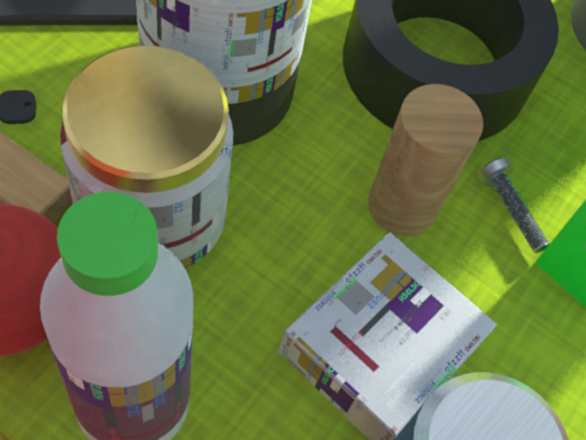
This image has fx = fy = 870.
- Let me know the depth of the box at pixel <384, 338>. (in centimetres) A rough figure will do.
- 41 cm
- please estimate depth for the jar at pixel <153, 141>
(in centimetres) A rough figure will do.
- 37 cm
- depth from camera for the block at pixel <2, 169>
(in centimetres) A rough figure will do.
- 44 cm
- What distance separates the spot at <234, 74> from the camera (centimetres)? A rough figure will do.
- 43 cm
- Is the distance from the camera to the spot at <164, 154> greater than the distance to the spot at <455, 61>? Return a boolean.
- false
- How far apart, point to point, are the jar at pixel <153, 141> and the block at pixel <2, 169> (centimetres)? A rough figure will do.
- 11 cm
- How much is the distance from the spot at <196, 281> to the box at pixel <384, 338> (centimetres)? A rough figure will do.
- 10 cm
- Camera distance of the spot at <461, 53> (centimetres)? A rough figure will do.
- 54 cm
